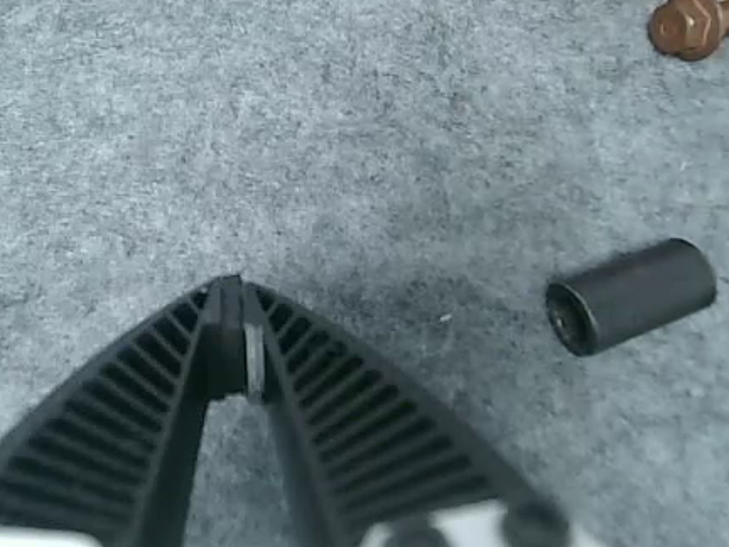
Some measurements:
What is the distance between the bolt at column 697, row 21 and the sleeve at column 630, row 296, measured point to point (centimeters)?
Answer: 8.7 centimeters.
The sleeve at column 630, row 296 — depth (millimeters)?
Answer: 172 millimeters.
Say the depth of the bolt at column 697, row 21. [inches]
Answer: 8.3 inches.
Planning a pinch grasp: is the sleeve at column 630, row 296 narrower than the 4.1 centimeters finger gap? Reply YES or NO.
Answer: YES.
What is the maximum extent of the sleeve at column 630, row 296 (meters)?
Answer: 0.038 meters.
